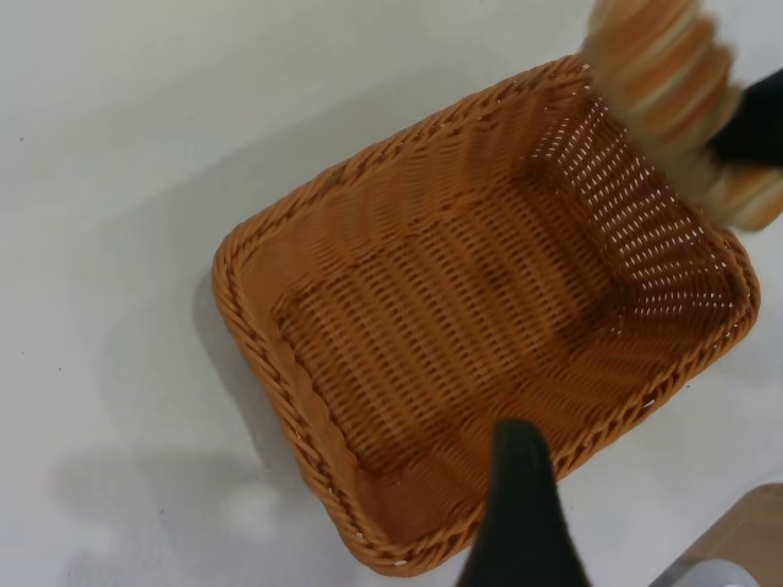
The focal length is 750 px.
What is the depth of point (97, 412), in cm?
42.9
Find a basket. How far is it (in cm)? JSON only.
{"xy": [498, 263], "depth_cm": 50.5}
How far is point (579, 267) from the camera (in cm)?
52.1
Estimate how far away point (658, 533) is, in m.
0.509
